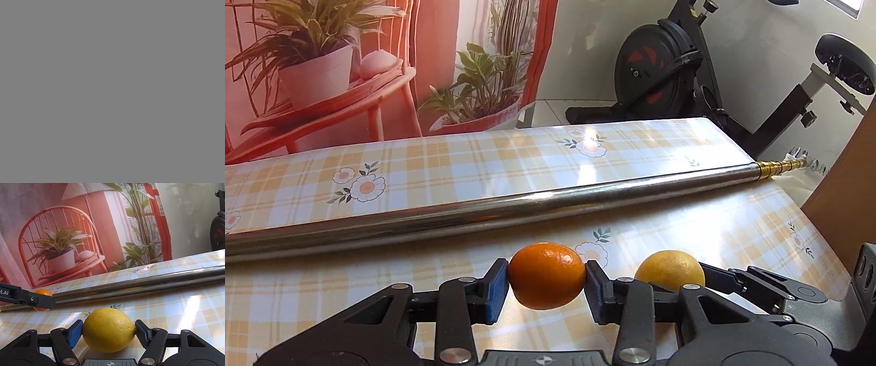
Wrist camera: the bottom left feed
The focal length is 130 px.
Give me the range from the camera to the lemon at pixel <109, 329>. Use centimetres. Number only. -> 11.4
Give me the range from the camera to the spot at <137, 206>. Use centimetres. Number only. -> 71.3
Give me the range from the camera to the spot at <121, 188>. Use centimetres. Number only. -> 64.9
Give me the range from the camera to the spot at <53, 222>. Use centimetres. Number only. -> 57.2
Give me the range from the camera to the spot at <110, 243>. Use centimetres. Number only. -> 72.8
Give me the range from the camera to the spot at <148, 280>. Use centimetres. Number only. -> 22.8
